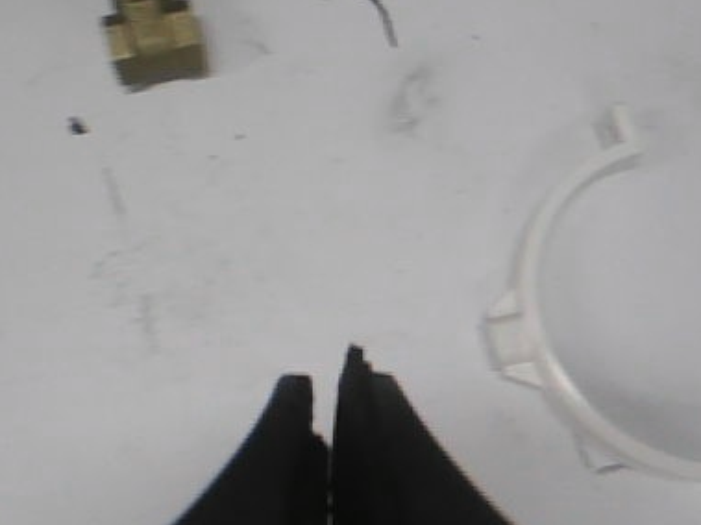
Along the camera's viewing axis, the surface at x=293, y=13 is 356 mm out.
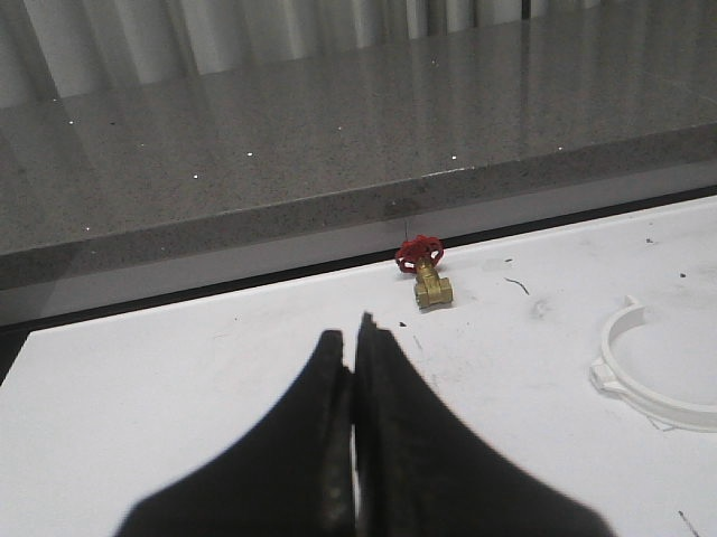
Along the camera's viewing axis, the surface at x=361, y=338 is 138 mm out.
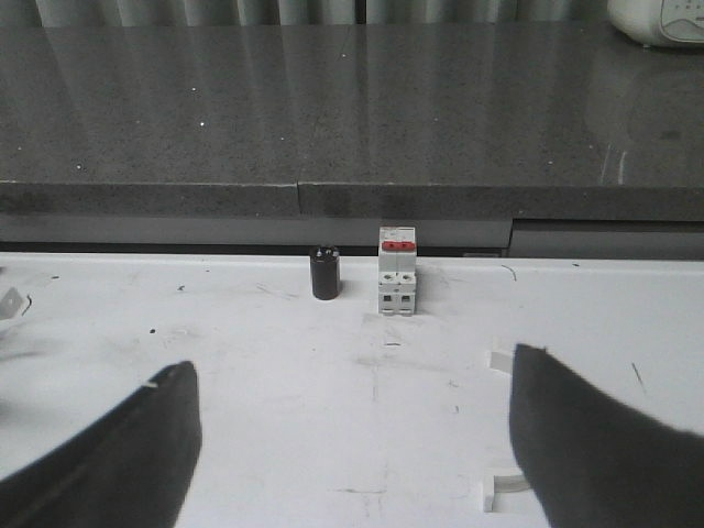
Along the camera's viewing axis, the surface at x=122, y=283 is 586 mm out.
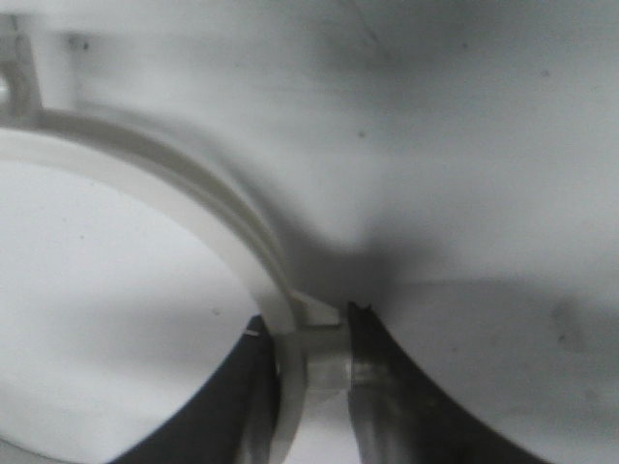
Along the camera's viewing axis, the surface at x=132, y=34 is 109 mm out.
